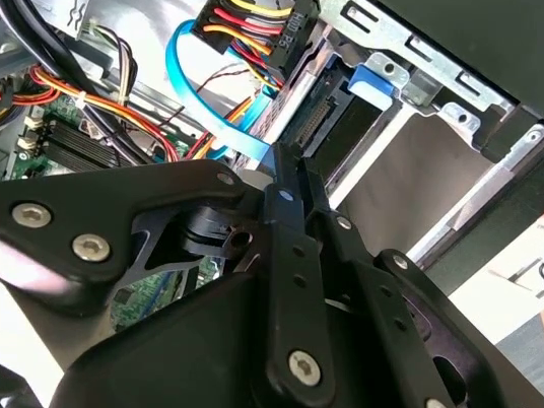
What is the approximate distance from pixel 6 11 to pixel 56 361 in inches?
6.86

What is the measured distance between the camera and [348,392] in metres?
0.073

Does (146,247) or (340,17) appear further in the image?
(340,17)

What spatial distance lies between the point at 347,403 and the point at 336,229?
0.182 feet

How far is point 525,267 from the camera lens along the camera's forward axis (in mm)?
392

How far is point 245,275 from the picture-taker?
8.8cm

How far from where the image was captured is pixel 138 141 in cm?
29.8

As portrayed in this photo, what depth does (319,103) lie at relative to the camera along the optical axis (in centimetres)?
16.3

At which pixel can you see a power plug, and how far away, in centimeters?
(291,38), 11.7 centimeters

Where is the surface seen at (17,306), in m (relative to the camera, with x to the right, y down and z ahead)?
(-0.043, 0.017, 0.066)

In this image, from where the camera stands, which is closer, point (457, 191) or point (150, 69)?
point (457, 191)

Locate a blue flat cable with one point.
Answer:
[200, 109]

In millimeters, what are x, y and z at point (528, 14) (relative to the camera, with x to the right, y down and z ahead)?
(78, -58, 123)

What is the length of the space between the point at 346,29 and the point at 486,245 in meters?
0.104

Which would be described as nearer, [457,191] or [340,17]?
[340,17]

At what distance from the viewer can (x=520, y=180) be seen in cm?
15.3

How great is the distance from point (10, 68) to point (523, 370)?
228.5 centimetres

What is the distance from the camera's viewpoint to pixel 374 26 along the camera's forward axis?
0.424 ft

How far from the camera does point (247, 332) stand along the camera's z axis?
7.5cm
